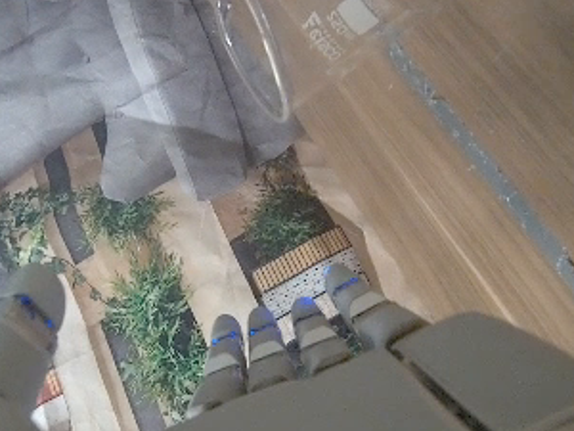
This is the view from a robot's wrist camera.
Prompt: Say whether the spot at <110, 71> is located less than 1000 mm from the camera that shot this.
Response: Yes.

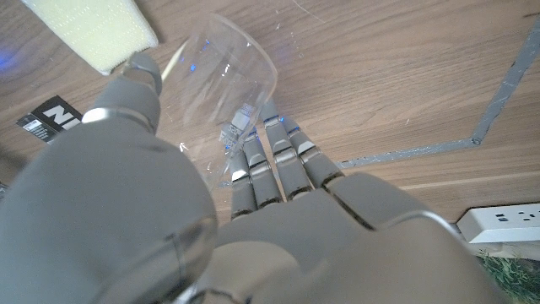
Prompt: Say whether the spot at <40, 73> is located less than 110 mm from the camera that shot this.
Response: No.

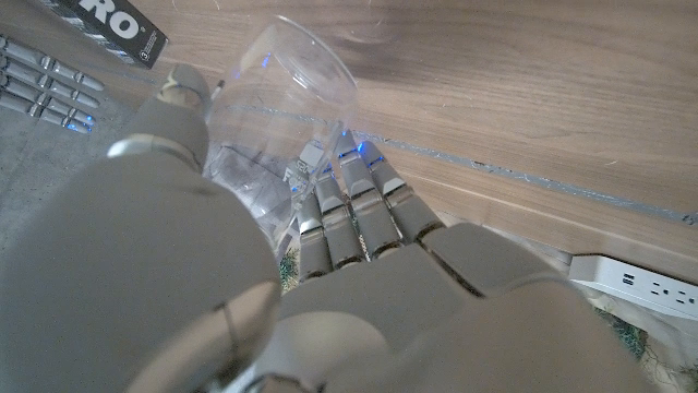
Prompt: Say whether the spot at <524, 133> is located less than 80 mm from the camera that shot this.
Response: No.

